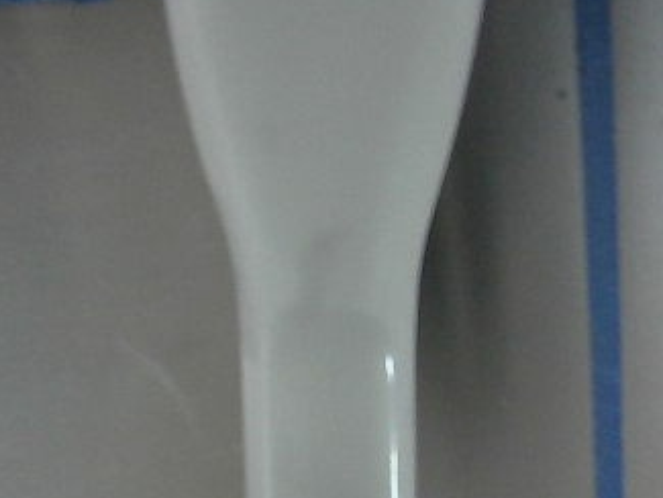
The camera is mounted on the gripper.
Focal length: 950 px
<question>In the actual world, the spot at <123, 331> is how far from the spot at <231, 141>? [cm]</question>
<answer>approx. 11.3 cm</answer>
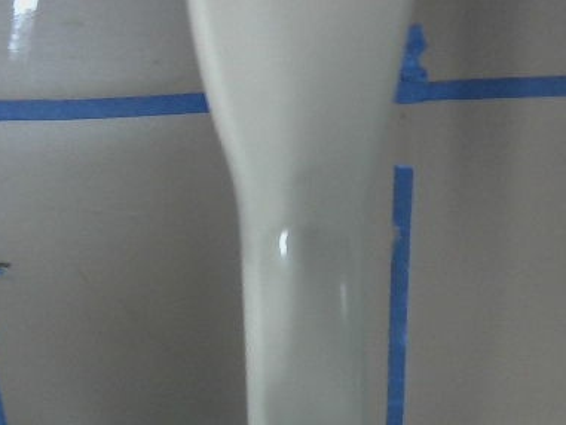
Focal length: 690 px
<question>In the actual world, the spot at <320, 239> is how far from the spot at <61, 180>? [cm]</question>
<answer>approx. 24.5 cm</answer>
